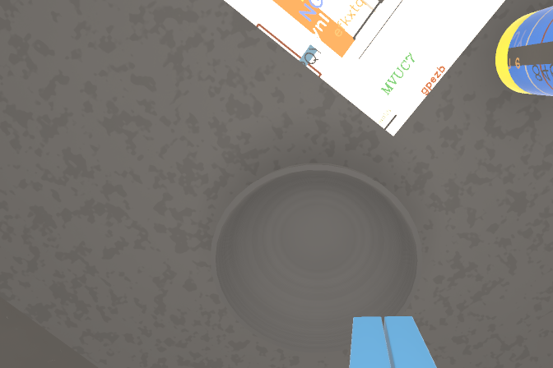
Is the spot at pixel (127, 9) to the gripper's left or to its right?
left
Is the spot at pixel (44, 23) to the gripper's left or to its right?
left
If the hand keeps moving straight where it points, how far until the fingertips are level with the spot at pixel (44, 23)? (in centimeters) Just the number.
14.1
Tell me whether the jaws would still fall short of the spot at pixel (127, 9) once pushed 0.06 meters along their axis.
yes
